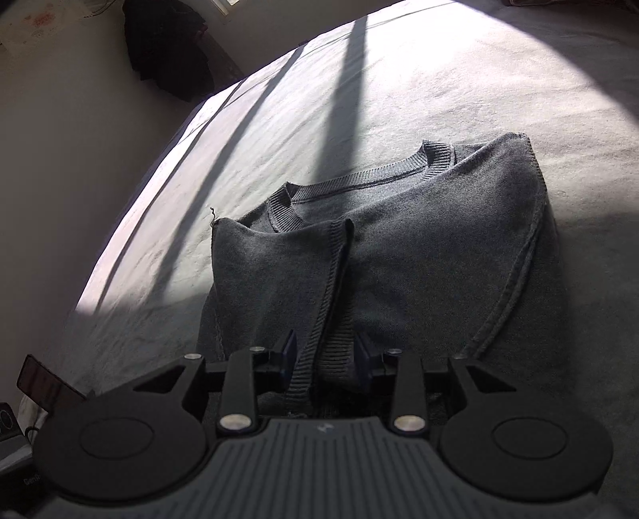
depth of point (322, 239): 23.2 centimeters
depth of point (293, 277): 22.7 centimeters
point (80, 149) z distance from camera: 123.8 centimeters
